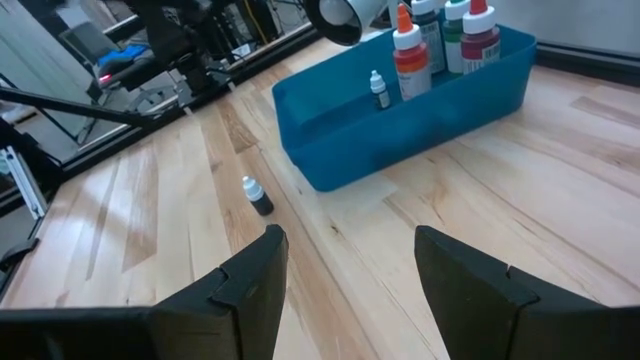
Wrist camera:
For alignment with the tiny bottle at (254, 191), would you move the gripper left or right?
left
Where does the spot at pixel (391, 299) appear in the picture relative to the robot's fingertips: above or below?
below
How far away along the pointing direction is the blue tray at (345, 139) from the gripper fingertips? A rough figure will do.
~8 inches
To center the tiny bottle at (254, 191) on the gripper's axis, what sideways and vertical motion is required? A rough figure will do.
left 3 inches / down 3 inches
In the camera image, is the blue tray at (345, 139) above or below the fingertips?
above
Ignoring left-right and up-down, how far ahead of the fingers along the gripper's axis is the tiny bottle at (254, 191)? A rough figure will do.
~9 inches
